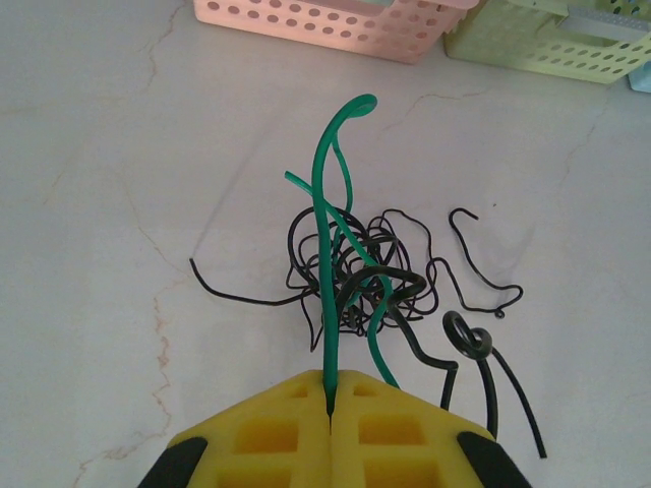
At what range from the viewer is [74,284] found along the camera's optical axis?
0.252 meters

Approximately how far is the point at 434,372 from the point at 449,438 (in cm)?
24.9

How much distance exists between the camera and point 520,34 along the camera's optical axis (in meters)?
0.330

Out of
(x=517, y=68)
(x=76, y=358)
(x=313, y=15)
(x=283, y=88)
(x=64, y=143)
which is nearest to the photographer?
(x=76, y=358)

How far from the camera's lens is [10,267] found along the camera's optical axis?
9.64 inches

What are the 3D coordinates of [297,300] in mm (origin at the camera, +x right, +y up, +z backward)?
(-20, -40, -283)

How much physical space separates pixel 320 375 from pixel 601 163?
0.417m

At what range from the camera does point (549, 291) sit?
0.337 metres

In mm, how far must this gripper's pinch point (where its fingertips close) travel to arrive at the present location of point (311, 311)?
191

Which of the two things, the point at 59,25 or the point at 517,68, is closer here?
the point at 59,25

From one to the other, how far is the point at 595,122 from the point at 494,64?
0.402 feet

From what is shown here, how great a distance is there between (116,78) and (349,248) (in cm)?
21.0

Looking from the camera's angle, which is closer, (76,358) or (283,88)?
(76,358)

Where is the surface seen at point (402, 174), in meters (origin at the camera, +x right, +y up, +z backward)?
(0.062, 0.057, -0.328)

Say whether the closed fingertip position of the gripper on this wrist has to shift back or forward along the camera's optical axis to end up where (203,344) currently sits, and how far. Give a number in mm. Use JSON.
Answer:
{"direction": "forward", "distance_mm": 168}

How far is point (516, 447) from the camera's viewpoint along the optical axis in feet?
0.976

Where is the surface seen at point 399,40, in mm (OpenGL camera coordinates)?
(59, 164, -321)

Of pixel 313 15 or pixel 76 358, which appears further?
pixel 313 15

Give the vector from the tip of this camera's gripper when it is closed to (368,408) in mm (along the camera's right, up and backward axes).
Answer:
(6, 5, 21)

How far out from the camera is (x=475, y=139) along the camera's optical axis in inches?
13.98

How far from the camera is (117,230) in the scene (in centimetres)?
26.5

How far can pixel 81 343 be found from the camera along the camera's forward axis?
245 mm

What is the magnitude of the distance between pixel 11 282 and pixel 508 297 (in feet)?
1.156

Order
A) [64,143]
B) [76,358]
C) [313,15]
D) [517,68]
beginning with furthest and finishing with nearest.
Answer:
1. [517,68]
2. [313,15]
3. [64,143]
4. [76,358]

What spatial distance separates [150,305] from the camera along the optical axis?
0.850 feet

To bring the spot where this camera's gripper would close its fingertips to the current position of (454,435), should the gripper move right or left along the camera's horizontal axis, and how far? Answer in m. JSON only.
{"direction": "right", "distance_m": 0.019}
